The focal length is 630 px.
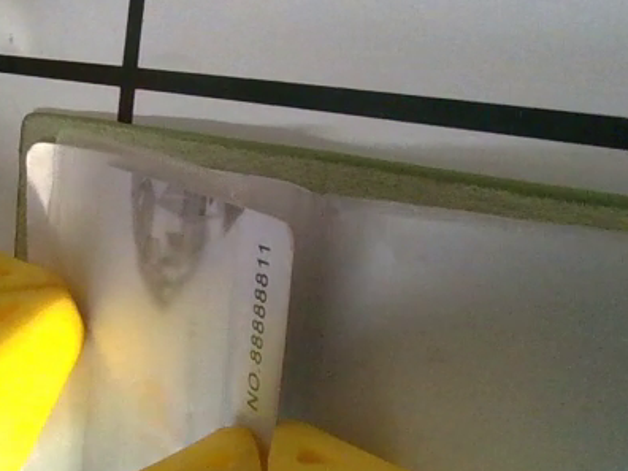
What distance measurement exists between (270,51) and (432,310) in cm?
5.0

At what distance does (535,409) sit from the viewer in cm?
7.9

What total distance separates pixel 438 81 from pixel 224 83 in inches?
1.46

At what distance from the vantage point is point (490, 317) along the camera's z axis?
0.264 ft

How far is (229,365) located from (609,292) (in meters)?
0.053

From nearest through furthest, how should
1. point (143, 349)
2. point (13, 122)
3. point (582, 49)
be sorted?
1. point (582, 49)
2. point (143, 349)
3. point (13, 122)

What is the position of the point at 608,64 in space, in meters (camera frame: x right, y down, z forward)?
(0.036, -0.021, 0.081)

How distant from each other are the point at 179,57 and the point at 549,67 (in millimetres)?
62

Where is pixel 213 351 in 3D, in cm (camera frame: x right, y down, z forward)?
(-1.6, 1.8, 9.8)

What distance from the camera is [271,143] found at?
10.4 centimetres

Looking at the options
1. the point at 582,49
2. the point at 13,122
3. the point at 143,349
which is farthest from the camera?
the point at 13,122

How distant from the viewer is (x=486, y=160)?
3.50 inches

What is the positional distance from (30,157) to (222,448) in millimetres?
79

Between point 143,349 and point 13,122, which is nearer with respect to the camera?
point 143,349

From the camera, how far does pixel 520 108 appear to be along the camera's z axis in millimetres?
86

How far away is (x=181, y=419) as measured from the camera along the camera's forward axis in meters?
0.103

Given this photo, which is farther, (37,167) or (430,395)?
(37,167)

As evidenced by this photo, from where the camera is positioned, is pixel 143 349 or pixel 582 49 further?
pixel 143 349

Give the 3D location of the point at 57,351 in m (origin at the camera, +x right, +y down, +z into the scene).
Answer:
(-0.049, 0.022, 0.115)

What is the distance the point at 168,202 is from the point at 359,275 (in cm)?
3.6

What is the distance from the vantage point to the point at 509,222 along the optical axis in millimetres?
79

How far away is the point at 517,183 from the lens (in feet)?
0.283

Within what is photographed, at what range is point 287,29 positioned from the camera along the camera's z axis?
10.1 centimetres
